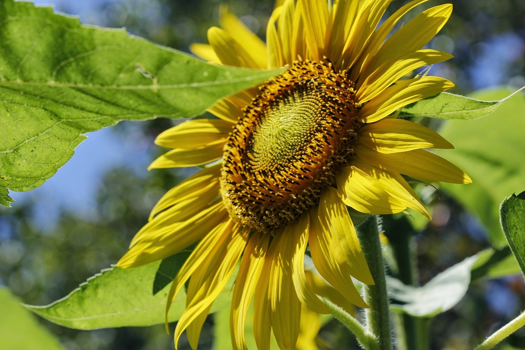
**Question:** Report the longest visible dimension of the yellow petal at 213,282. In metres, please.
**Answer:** 0.076m

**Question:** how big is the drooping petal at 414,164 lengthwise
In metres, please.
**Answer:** 0.061m

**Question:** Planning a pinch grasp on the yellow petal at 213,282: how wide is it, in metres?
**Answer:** 0.019m

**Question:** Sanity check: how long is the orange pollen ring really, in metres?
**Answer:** 0.106m

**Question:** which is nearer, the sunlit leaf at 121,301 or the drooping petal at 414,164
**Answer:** the drooping petal

